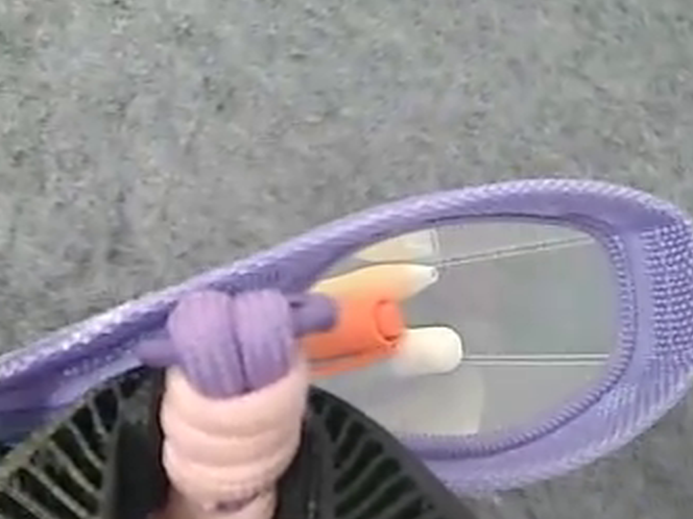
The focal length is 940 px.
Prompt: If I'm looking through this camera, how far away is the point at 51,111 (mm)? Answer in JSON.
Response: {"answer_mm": 366}

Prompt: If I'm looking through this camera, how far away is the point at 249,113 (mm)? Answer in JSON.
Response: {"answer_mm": 386}

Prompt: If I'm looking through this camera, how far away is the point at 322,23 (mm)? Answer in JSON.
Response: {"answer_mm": 409}

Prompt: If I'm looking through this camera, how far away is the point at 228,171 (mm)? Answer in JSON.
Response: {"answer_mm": 374}

